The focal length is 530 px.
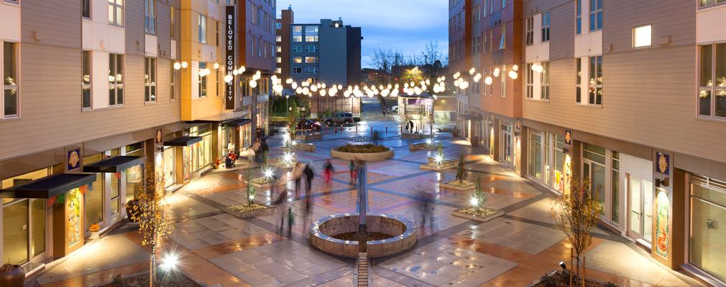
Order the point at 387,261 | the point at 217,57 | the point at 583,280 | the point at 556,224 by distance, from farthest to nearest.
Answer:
1. the point at 217,57
2. the point at 556,224
3. the point at 387,261
4. the point at 583,280

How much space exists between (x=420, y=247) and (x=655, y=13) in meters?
10.6

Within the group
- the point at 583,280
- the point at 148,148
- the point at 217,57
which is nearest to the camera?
the point at 583,280

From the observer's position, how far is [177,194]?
89.1ft

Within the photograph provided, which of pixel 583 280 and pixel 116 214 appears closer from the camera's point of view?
pixel 583 280

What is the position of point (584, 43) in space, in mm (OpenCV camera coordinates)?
(9523, -4320, 22984)

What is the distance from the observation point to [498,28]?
118ft

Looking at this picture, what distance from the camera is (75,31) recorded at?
1769 centimetres

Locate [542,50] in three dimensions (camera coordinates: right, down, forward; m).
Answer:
(9.55, -4.96, 28.42)

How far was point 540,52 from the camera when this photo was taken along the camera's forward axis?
2861 centimetres

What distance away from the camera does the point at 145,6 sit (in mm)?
23516

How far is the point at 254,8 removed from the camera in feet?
152

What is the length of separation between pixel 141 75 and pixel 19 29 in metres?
8.68

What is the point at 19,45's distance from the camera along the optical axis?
1466cm

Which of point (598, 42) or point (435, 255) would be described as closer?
point (435, 255)

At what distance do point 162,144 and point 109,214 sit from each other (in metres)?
5.94

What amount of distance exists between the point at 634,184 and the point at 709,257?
5084 millimetres

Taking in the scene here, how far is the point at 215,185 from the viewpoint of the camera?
2980cm

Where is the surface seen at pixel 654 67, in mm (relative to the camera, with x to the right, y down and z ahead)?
(9348, -2455, 17109)

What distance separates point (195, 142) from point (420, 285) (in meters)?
18.3

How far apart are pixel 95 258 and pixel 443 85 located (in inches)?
1103

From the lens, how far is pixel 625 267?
15.8 m

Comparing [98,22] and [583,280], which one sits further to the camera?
[98,22]
